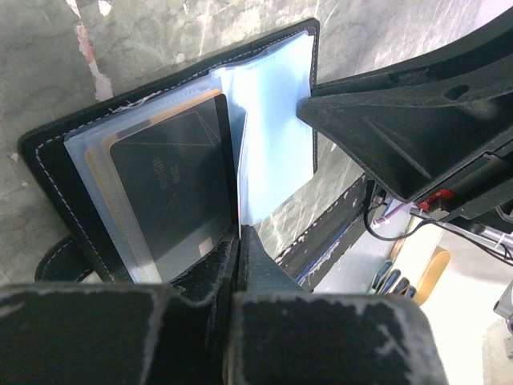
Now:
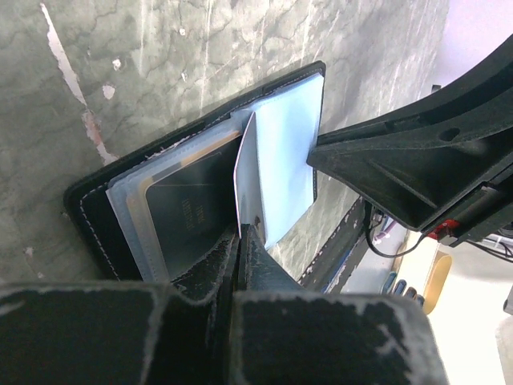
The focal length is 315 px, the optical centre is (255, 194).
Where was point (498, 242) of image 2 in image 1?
[499, 243]
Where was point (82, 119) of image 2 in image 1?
[75, 32]
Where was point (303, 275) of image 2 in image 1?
[294, 243]
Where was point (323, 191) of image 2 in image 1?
[324, 161]
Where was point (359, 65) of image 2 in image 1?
[377, 35]
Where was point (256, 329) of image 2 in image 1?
on the gripper
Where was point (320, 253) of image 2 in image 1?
[314, 224]
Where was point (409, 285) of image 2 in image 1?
[403, 275]
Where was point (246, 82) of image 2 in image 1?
[252, 28]
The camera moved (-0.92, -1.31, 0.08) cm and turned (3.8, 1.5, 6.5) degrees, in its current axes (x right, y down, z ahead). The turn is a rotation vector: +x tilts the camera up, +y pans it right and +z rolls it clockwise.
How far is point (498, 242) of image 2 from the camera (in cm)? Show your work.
Match in image 1: (499, 243)
Lens distortion: small
Without the rotation = (499, 243) rotated by (-3.8, -1.5, -6.5) degrees = (493, 236)
Parallax in y = 236 - 242 = -6 px, too small to triangulate
Depth ≈ 66.0 cm
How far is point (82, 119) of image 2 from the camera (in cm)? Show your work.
Match in image 1: (75, 32)
Lens distortion: small
Without the rotation = (75, 32) rotated by (-3.8, -1.5, -6.5) degrees = (53, 76)
Parallax in y = 76 - 119 = -43 px
Pixels from centre = 76 - 194 = -118 px
Depth = (focal length * move down - pixels from centre * move ahead) / parallax = (315 * (-1.31) - (-118) * 0.08) / (-43) = (-412.65 - (-9.44)) / (-43) = -403.21 / (-43) = 9.4 cm
